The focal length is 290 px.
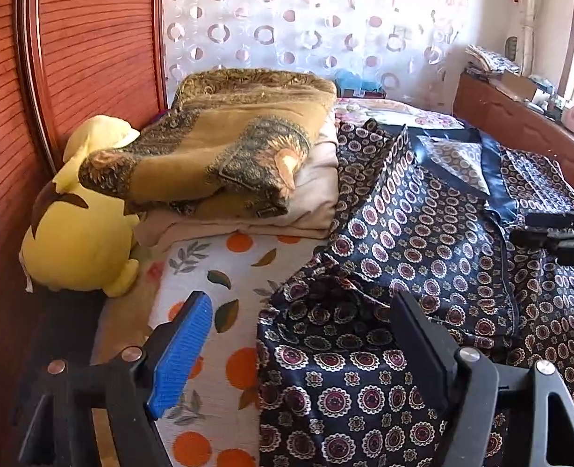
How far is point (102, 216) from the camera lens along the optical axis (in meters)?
0.397

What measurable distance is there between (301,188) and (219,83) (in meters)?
0.233

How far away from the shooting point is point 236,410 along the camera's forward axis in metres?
0.133

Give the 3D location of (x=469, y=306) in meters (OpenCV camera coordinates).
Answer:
(0.132, 0.054, 0.175)

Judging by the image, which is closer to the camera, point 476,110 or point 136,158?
point 136,158

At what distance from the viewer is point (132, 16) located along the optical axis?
2.097ft

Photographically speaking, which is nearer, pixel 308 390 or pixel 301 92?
pixel 308 390

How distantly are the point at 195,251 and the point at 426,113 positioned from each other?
1516 mm

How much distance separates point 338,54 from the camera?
1705 millimetres

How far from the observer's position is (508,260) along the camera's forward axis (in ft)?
0.696

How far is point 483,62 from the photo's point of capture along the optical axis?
1405mm

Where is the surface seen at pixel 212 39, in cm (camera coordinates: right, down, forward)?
(-52.5, -130.8, 159.0)

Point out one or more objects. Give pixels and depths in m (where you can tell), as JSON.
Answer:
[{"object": "yellow plush toy", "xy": [74, 237], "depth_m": 0.354}, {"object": "folded olive-gold patterned blanket", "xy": [233, 143], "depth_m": 0.202}, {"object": "reddish ribbed wooden wardrobe door", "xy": [88, 26]}]

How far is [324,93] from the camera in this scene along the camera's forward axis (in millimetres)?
320

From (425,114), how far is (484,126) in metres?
0.726

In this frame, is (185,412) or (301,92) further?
(301,92)

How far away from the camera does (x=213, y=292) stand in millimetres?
188

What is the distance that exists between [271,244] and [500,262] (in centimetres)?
20.9
